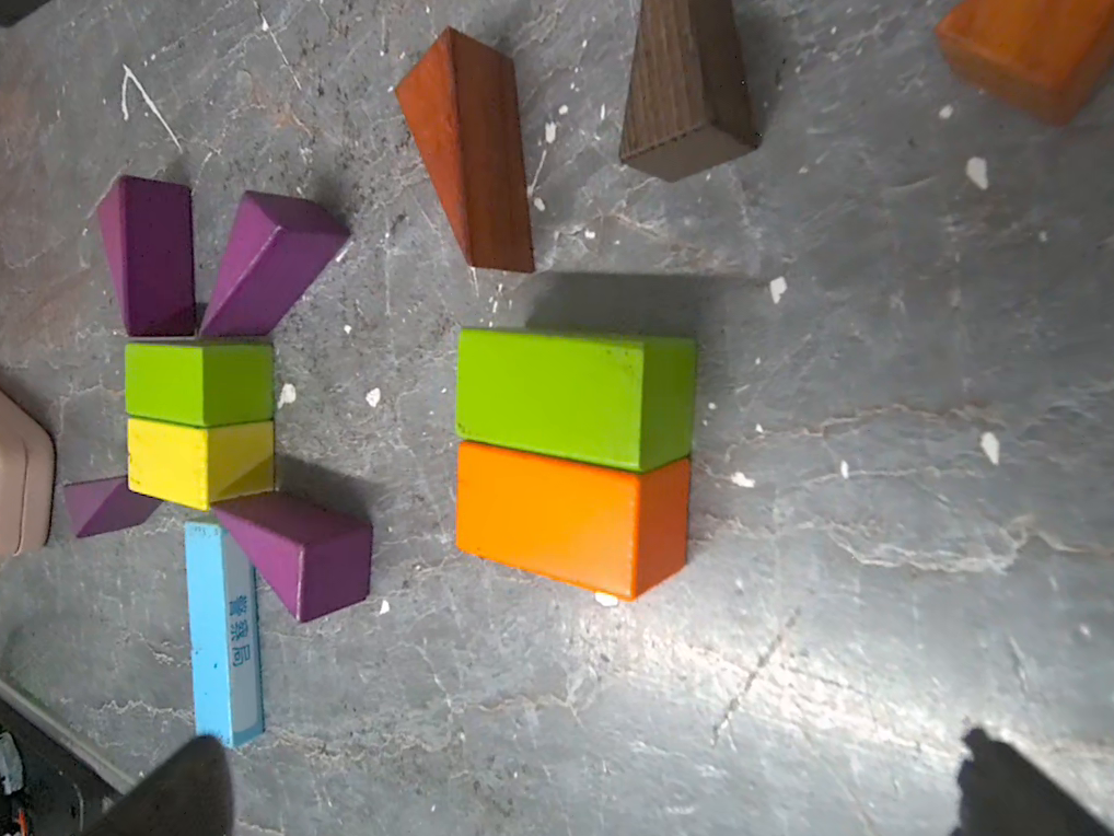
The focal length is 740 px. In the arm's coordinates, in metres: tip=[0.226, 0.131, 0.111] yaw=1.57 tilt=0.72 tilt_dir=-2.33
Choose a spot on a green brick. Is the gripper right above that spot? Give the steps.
Green brick: at (584, 397)
Going straight down, the gripper lands at: (838, 576)
Offset right in the picture ≈ -0.055 m
Offset up in the picture ≈ 0.041 m
Picture right, in the arm's axes = (cos(yaw), sin(yaw)) = (cos(1.57), sin(1.57)) = (0.001, 1.000)
Picture up, in the arm's axes = (-sin(yaw), cos(yaw)) = (-1.000, 0.001)
Move = offset right * picture right + offset up * picture up = -0.055 * (0.001, 1.000) + 0.041 * (-1.000, 0.001) = (-0.041, -0.055) m
Target = tip + move = (0.226, 0.131) + (-0.041, -0.055) = (0.185, 0.076) m
Distance to move = sqrt((-0.041)^2 + (-0.055)^2) = 0.069 m
Lined up (within 0.02 m)? 0.069 >= 0.02, so no
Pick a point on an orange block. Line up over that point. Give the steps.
Orange block: at (584, 525)
Going straight down, the gripper lands at: (838, 576)
Offset right in the picture ≈ -0.055 m
Offset up in the picture ≈ 0.011 m
Picture right, in the arm's axes = (cos(yaw), sin(yaw)) = (cos(1.57), sin(1.57)) = (0.001, 1.000)
Picture up, in the arm's axes = (-sin(yaw), cos(yaw)) = (-1.000, 0.001)
Move = offset right * picture right + offset up * picture up = -0.055 * (0.001, 1.000) + 0.011 * (-1.000, 0.001) = (-0.011, -0.055) m
Target = tip + move = (0.226, 0.131) + (-0.011, -0.055) = (0.215, 0.076) m
Distance to move = sqrt((-0.011)^2 + (-0.055)^2) = 0.056 m
Lined up before the move (within 0.02 m)? 0.056 >= 0.02, so no
